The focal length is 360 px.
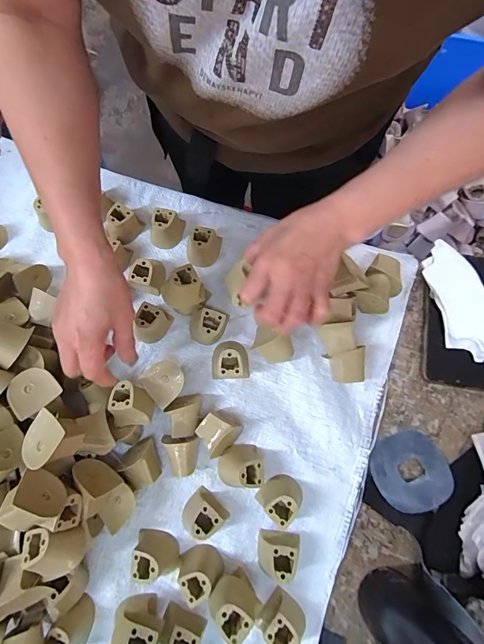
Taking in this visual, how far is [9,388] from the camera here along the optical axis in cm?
33.8

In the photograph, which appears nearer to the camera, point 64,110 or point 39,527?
point 64,110

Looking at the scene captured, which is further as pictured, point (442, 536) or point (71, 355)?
point (442, 536)

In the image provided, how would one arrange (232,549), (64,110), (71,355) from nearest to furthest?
(64,110)
(71,355)
(232,549)

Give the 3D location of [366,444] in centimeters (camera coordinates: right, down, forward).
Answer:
(13.8, 13.7, 42.5)

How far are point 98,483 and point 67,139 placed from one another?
1.083ft

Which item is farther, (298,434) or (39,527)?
(298,434)

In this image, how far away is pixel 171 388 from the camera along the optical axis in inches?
15.62

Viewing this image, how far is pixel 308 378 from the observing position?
439 millimetres

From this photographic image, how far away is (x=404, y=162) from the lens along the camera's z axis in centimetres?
30.3

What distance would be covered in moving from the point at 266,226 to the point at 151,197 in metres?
0.164

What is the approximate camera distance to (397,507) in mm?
417

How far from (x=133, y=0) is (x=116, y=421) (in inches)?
14.36

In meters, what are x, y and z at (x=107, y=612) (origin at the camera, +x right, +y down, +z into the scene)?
(-0.144, 0.305, 0.385)

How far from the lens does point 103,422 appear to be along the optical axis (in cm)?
36.9

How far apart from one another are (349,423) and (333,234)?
0.225 metres

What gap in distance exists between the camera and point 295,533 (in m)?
0.414

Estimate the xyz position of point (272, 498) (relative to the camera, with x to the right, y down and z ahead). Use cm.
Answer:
(3.0, 18.5, 39.4)

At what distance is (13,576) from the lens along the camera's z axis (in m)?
0.324

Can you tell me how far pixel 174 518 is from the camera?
410 millimetres

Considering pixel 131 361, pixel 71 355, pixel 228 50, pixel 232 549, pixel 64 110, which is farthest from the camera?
pixel 232 549

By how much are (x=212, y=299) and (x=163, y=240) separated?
0.101m

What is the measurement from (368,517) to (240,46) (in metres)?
0.463
